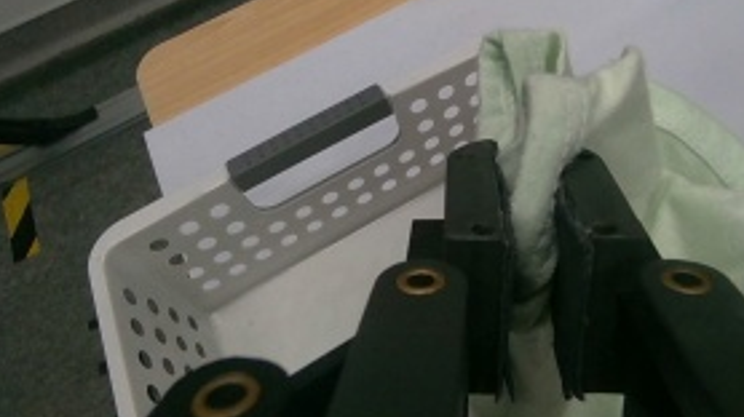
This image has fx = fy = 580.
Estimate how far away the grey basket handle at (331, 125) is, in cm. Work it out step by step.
Actual size ≈ 7.7 cm
Edges: (230, 179), (387, 97)
Apparent size = √((387 - 230)² + (179 - 97)²) = 177 px
Depth = focal length × actual size / apparent size = 580 × 7.7 / 177 = 25.2 cm
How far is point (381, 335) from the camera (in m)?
0.061
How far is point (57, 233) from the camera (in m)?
1.049
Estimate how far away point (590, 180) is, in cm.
9.0
